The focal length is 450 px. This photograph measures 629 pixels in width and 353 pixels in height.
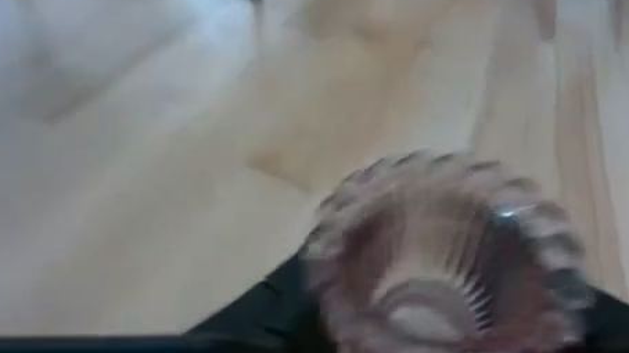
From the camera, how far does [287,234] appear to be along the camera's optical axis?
171mm

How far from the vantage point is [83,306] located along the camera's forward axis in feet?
0.492

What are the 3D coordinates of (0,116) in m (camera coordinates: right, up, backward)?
(-0.134, 0.026, -0.209)

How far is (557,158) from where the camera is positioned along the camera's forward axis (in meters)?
0.206

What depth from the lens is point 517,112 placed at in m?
0.229

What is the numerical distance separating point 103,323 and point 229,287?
0.125 feet

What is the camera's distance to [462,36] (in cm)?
28.4

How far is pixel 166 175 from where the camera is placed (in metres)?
0.190

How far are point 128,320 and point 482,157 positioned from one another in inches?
6.21

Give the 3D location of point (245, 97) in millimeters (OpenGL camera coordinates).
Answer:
(-33, 39, -227)

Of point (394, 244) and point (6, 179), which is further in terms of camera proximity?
point (6, 179)

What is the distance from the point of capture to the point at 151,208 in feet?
0.582

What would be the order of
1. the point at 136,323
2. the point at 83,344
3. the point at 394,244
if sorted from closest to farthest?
the point at 83,344 → the point at 394,244 → the point at 136,323

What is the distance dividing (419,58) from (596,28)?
0.518ft

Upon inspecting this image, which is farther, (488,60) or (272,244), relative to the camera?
(488,60)

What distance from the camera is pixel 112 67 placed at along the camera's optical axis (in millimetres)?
239

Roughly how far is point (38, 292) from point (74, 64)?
0.429ft

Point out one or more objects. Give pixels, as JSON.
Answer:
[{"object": "scalloped cup", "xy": [441, 245]}]
